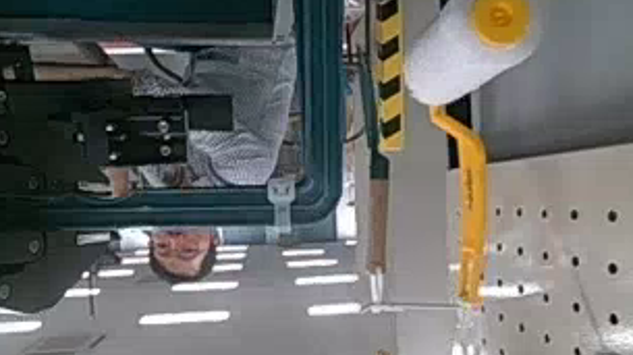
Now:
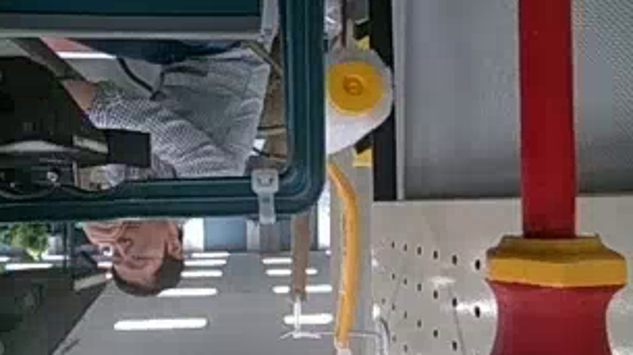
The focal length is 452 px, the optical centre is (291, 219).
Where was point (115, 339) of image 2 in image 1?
[140, 334]
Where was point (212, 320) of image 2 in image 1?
[235, 313]
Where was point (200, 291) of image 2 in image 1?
[222, 285]
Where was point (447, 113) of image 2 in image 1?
[543, 66]
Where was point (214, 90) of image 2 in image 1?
[247, 75]
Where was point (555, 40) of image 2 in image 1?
moved
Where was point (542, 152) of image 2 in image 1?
moved
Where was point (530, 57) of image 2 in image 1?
moved
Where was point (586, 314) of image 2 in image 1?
moved
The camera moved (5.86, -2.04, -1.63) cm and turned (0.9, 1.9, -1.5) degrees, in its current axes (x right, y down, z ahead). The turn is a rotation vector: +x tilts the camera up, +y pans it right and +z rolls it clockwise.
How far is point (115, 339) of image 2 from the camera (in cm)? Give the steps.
Same point in image 1: (140, 334)
Lens distortion: small
With the camera's turn undone = (140, 334) rotated by (-0.9, -1.9, 1.5) degrees = (119, 339)
Disparity in x = 119 − 115 = 4 px, too small to triangulate
Depth by eye ≈ 356.6 cm
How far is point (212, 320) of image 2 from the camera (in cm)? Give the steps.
Same point in image 1: (235, 313)
Lens distortion: small
With the camera's turn undone = (235, 313) rotated by (-0.9, -1.9, 1.5) degrees = (217, 319)
Disparity in x = 217 − 212 = 5 px, too small to triangulate
Depth by eye ≈ 372.0 cm
